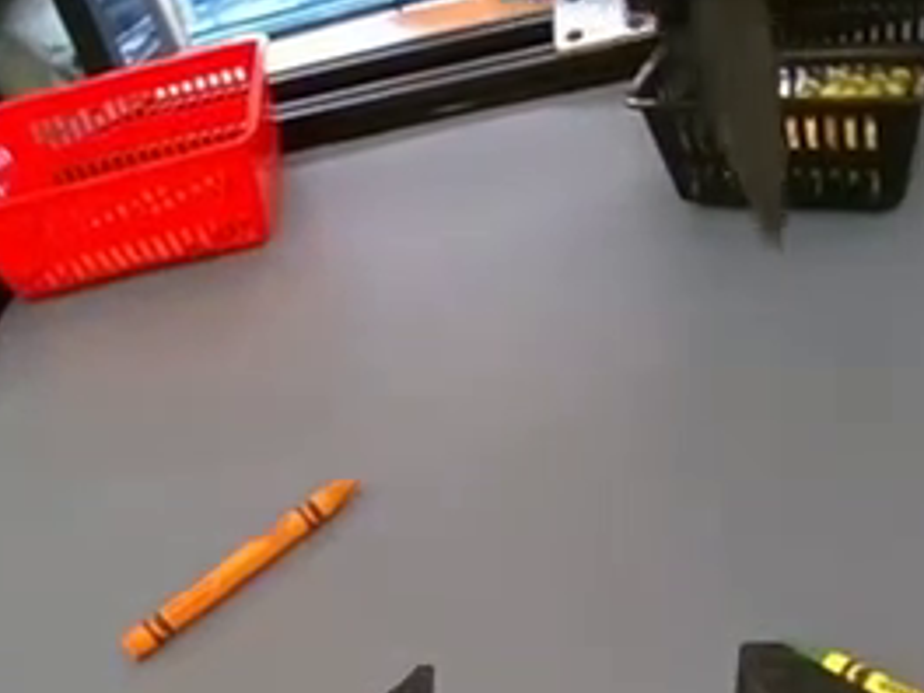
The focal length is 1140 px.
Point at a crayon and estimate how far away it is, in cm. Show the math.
Pixel: (159, 628)
Opposite edges: (126, 652), (354, 484)
Size in pixels = sqrt((354 - 126)**2 + (652 - 484)**2) = 283 px
Real size ~ 9.0 cm
Distance from the camera = focal length * real size / size in pixels = 1140 * 9.0 / 283 = 36.3 cm
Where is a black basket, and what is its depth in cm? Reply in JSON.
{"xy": [852, 138], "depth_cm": 40.7}
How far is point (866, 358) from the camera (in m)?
0.369
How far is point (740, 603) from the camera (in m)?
0.308
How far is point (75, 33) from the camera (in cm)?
201.8
